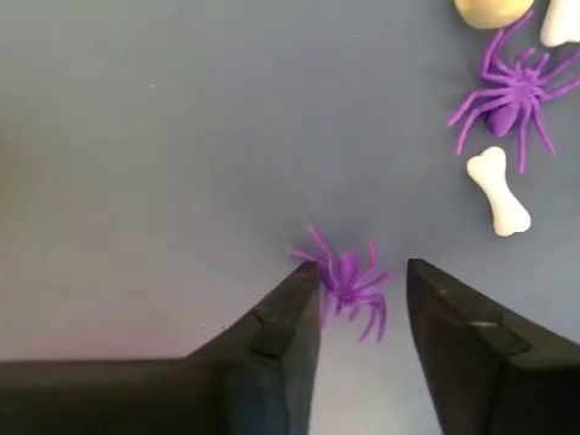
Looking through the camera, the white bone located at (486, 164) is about 10 centimeters away.
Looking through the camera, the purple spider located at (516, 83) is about 9 centimeters away.
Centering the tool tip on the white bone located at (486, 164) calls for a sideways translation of 3 centimeters to the right.
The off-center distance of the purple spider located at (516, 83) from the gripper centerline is 3 centimeters to the right.
